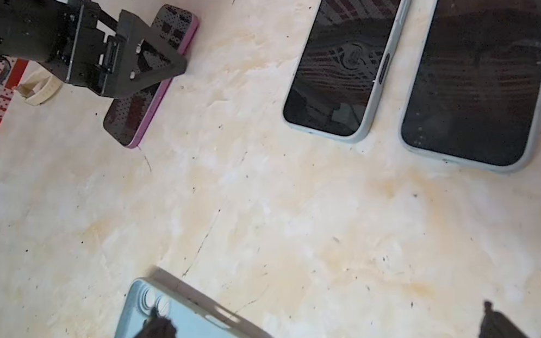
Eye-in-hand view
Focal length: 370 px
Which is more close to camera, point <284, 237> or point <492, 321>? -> Looks like point <492, 321>.
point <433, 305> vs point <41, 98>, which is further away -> Point <41, 98>, I'd say.
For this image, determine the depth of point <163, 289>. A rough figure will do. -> Approximately 311 millimetres.
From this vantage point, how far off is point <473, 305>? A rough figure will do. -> The camera is 180 millimetres from point <473, 305>.
